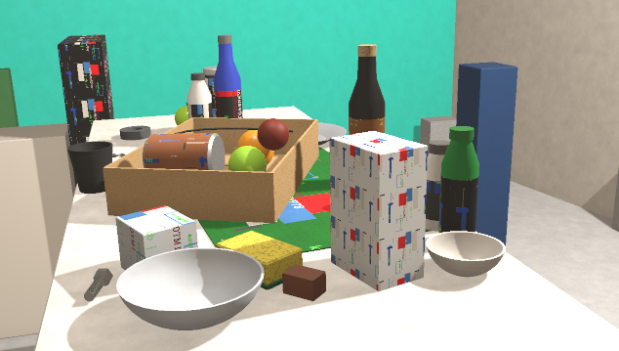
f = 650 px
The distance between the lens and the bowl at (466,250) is 0.797 metres.
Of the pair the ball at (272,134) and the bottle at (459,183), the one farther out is the ball.
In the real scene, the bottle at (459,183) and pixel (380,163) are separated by 0.177 metres, point to point.
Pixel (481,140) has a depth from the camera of 2.831 metres.
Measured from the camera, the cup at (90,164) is 1.067 metres away.
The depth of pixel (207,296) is 0.706 metres.
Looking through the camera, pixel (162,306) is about 0.686 metres away.
